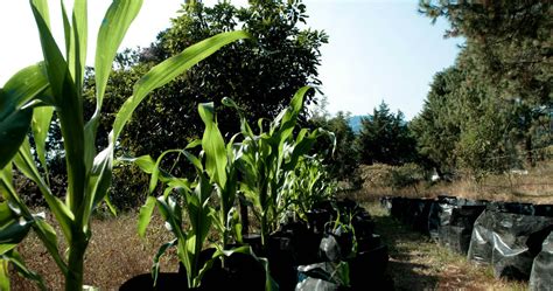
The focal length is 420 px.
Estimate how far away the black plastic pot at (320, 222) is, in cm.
337.3
